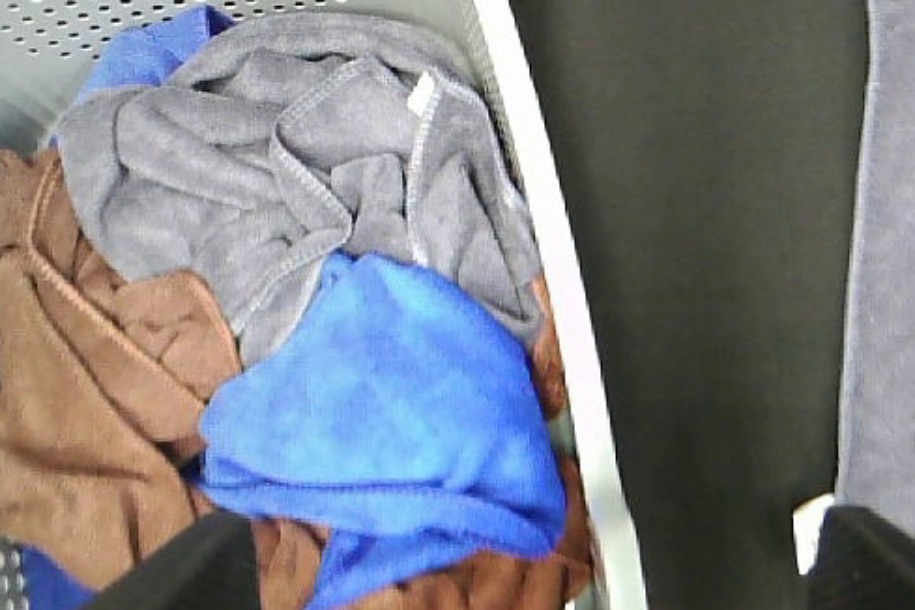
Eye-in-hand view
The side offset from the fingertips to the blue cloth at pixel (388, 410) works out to six centimetres to the left.
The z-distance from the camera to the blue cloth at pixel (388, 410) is thirty-eight centimetres.
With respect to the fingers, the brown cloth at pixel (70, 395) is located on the left.
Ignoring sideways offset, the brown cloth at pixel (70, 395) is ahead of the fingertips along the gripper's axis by twenty-five centimetres.
